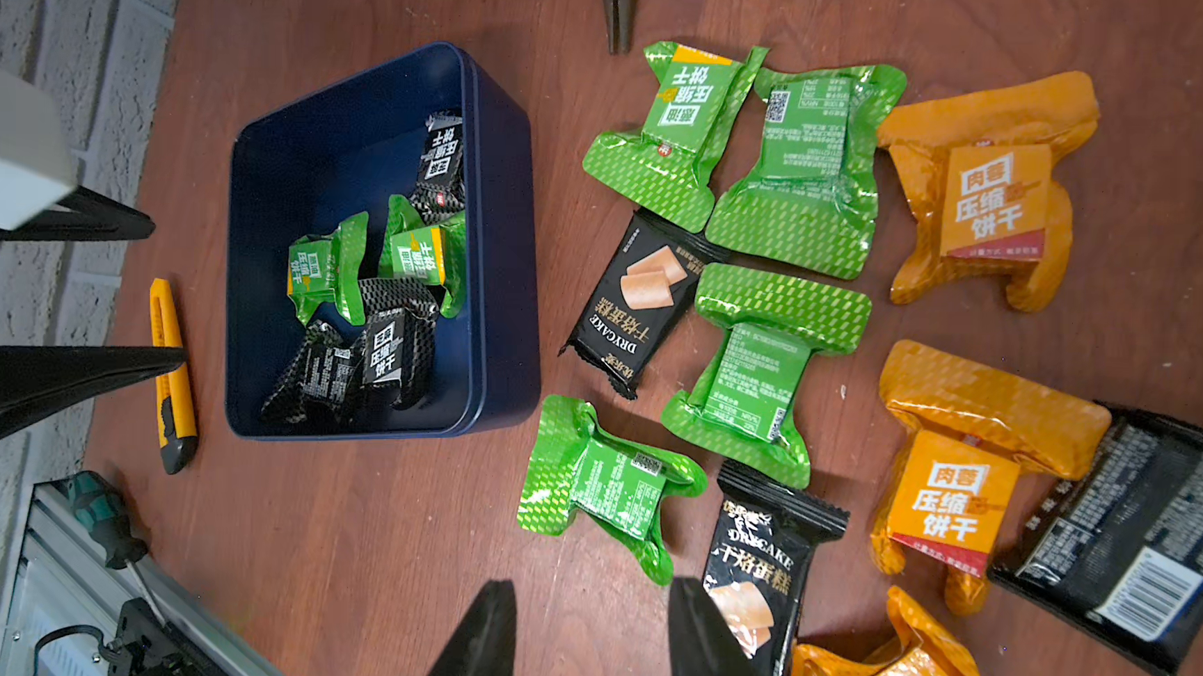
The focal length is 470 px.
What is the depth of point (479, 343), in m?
0.217
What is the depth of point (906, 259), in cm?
19.6
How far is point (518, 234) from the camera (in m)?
0.252
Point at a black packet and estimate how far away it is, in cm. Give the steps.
Pixel: (614, 340)
Endpoints: (595, 366), (683, 230)
Size in the image = √((683 - 595)² + (366 - 230)²) = 162 px
Real size ≈ 7.5 cm
Distance from the camera = focal length · real size / size in the image = 470 · 7.5 / 162 = 21.8 cm
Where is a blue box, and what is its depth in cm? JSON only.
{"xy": [322, 161], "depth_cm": 34.4}
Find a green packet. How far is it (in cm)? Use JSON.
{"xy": [786, 317], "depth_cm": 20.0}
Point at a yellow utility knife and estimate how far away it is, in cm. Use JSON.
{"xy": [179, 435], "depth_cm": 38.4}
